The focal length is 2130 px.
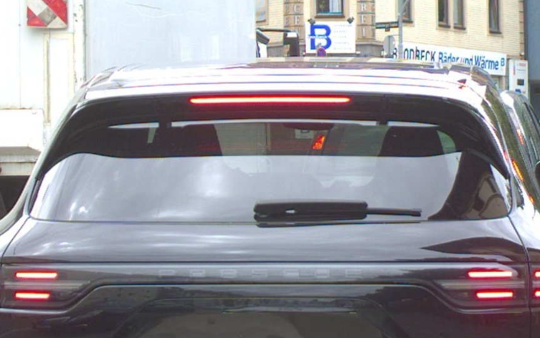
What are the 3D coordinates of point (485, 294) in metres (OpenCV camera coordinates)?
(0.57, 0.33, 5.60)

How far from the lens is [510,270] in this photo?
18.1ft

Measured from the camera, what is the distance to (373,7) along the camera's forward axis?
68924 millimetres

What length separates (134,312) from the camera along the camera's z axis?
5.66 metres

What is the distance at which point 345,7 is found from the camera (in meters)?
74.1

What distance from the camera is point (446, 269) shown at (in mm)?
5516

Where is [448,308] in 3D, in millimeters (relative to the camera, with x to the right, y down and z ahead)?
(465, 360, 5540)

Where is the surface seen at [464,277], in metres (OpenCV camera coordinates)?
(0.51, 0.28, 5.58)

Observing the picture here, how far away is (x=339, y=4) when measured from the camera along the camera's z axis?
69.2m

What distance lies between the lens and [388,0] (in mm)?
68901

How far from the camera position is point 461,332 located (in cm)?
551

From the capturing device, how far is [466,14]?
73.5 meters
